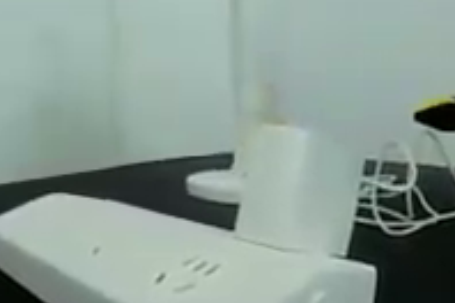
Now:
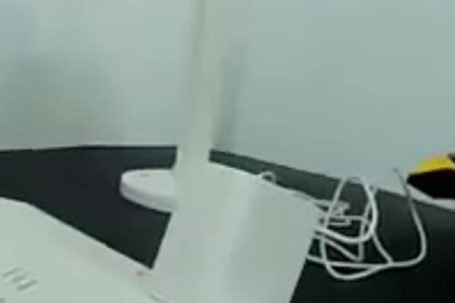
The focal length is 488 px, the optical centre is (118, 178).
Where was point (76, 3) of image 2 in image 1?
[118, 27]
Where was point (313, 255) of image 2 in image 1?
[366, 218]
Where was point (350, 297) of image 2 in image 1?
[402, 242]
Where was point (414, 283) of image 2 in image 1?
out of view
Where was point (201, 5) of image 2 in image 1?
[234, 13]
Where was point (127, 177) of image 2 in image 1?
[192, 179]
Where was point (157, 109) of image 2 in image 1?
[205, 117]
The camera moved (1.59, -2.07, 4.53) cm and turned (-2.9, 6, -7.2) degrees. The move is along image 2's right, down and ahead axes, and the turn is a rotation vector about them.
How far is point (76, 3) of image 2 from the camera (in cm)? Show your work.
Match in image 1: (118, 27)
Lens distortion: too large to triangulate
Depth ≈ 67.1 cm
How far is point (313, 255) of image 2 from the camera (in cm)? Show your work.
Match in image 1: (366, 218)
Lens distortion: too large to triangulate
Depth ≈ 34.0 cm
